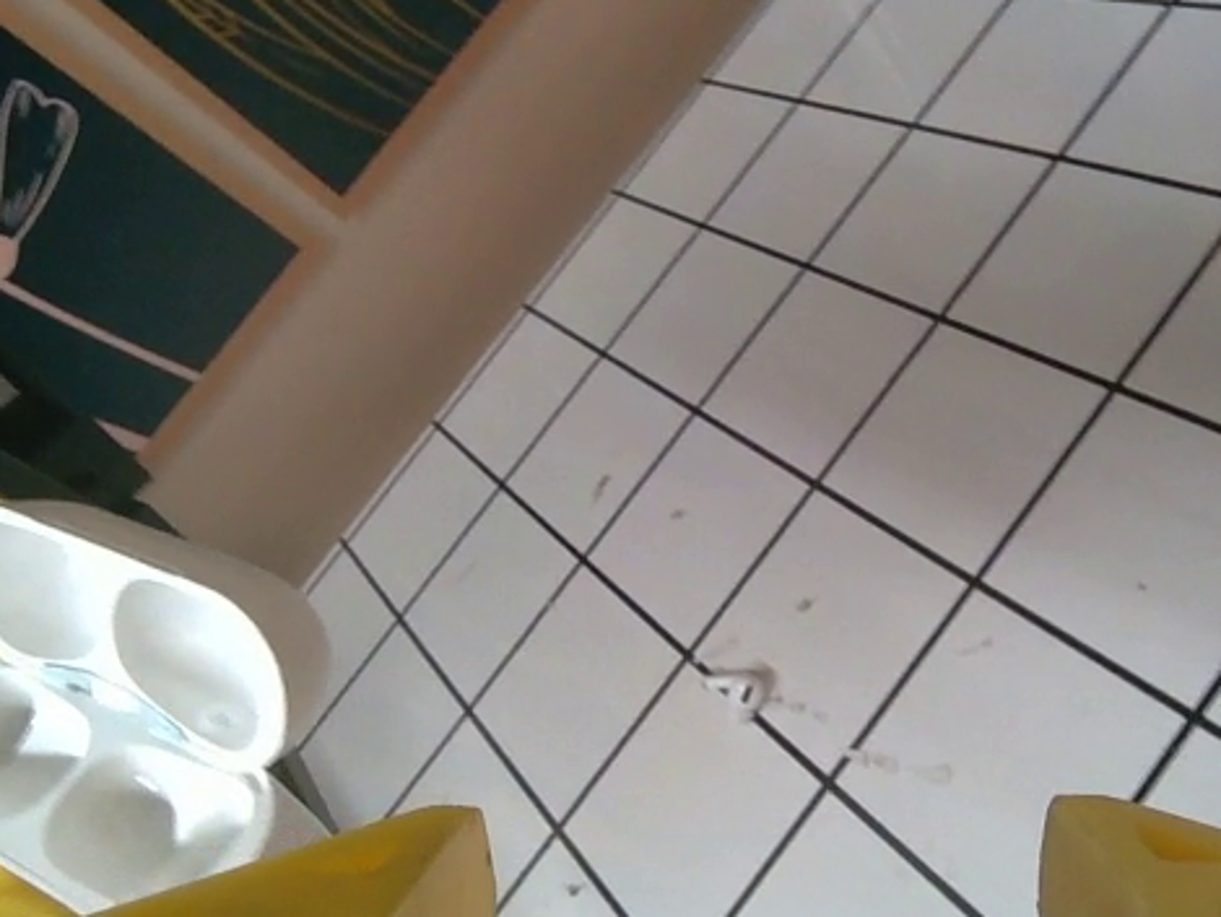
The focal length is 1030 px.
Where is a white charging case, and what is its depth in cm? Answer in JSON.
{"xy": [94, 757], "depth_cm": 12.2}
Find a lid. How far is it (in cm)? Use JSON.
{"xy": [53, 596], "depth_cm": 12.9}
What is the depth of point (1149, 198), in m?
0.459
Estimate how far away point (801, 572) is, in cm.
46.7
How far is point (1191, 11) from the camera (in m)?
0.498
